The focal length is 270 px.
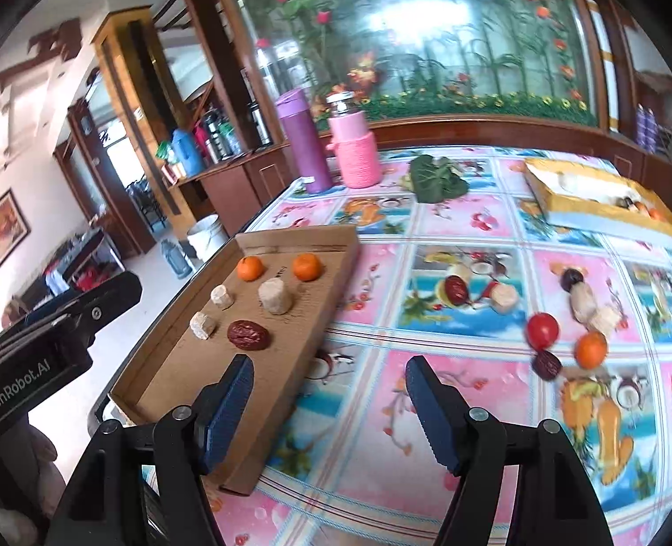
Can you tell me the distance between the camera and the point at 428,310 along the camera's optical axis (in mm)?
242

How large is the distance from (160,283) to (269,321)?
2467 mm

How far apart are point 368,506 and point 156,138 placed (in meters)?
2.310

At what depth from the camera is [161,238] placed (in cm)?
324.1

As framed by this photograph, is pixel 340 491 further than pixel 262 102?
No

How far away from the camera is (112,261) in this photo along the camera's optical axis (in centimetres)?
300.4

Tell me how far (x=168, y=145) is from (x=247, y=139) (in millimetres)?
648

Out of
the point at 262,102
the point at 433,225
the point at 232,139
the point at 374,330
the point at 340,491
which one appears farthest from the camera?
the point at 232,139

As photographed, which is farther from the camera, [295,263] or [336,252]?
[336,252]

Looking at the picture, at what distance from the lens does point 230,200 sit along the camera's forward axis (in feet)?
5.283

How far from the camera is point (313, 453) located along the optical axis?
16.4 cm

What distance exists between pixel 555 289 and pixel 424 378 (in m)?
0.223

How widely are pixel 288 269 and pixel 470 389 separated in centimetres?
25.4

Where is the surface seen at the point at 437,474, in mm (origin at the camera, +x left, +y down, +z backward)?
(-67, 129, -130)

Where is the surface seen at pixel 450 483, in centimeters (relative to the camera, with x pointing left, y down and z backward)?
(-7.5, 13.2, -12.2)

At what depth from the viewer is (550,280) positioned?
21.9 cm

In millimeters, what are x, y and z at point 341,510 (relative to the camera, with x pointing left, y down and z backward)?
(-5, 153, -126)

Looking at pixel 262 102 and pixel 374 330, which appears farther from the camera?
pixel 262 102

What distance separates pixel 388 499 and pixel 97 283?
4.253m

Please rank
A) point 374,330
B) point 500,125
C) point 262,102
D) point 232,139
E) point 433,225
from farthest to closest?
point 232,139 > point 262,102 > point 500,125 > point 433,225 > point 374,330

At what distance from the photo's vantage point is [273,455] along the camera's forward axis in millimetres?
168

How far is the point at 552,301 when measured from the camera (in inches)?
7.87

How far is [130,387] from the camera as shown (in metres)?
0.224
